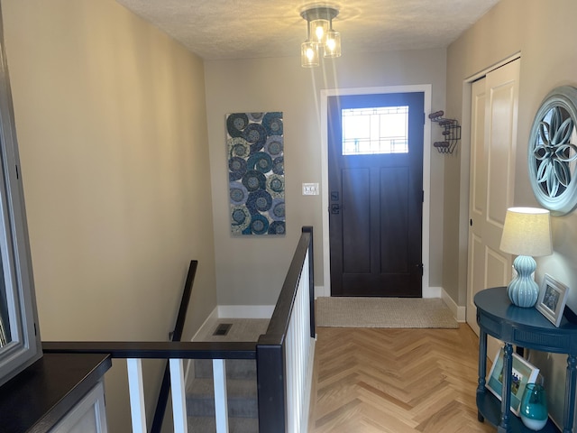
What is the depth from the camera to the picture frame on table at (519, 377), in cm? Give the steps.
Edge pixels: (520, 356), (499, 400)
Physical size parallel to the image plane ≈ 26.0 cm
Size in pixels = √((520 − 499)² + (400 − 356)²) = 49 px
Focal length ≈ 430 px
Distance = focal length × physical size / size in pixels = 430 × 26.0 / 49 = 228.2 cm
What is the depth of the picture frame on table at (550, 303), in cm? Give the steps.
Edge pixels: (546, 274), (558, 327)
Physical size parallel to the image plane ≈ 25.4 cm
Size in pixels = √((558 − 546)² + (327 − 274)²) = 54 px
Distance = focal length × physical size / size in pixels = 430 × 25.4 / 54 = 202.3 cm
